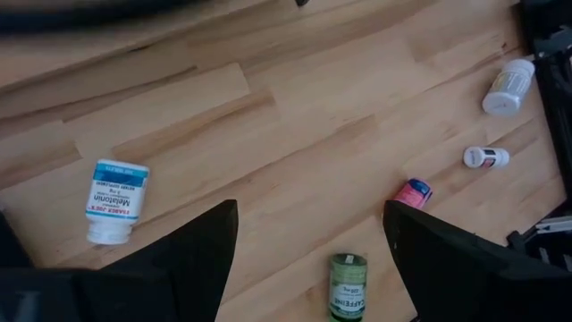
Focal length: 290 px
1. How much distance lies between the blue-labelled bottle at 113,201 and point 40,130, point to point?
[A] 69 mm
[B] 112 mm
[B]
2. How much distance lies between point 431,276 and point 332,60, point to point?
[A] 376 mm
[B] 570 mm
[A]
3. How much distance lies between point 454,131 and point 107,107, point to point?
[A] 352 mm
[B] 513 mm
[C] 1088 mm
[D] 747 mm
[B]
4. How much distance lies between point 271,16 and point 248,232, point to point?
[A] 468 mm
[B] 283 mm
[C] 774 mm
[B]
